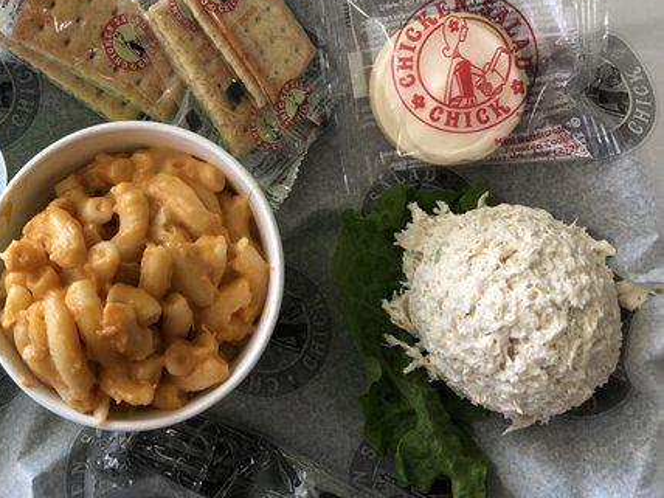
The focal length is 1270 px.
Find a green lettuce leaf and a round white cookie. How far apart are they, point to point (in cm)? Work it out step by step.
Green lettuce leaf: at (391, 391), depth ≈ 43.6 cm
Round white cookie: at (449, 90), depth ≈ 42.7 cm
Offset in the image plane ≈ 10.4 cm
Depth offset = 43.6 - 42.7 = 0.9 cm
Total distance = √(offset in the image plane² + depth offset²) = √(10.4² + 0.9²) = 10.4 cm
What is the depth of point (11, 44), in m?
0.428
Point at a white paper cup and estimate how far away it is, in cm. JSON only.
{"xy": [41, 193], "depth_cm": 40.4}
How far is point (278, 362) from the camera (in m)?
0.437
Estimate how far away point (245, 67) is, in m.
0.434
